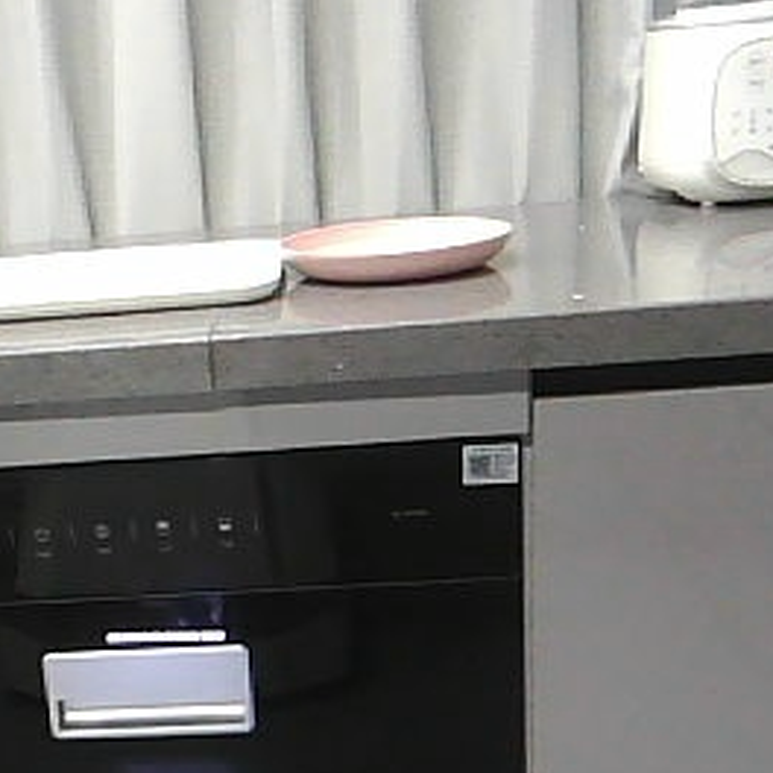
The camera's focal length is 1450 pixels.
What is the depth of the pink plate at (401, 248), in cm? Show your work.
Physical size ≈ 17.3 cm
Edges: (289, 258), (505, 240)
Size in the image = √((505 - 289)² + (258 - 240)²) = 217 px
Distance = focal length · physical size / size in the image = 1450 · 17.3 / 217 = 115.6 cm
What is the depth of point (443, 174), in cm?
160.3
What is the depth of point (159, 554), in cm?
111.5
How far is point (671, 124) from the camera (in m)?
1.404
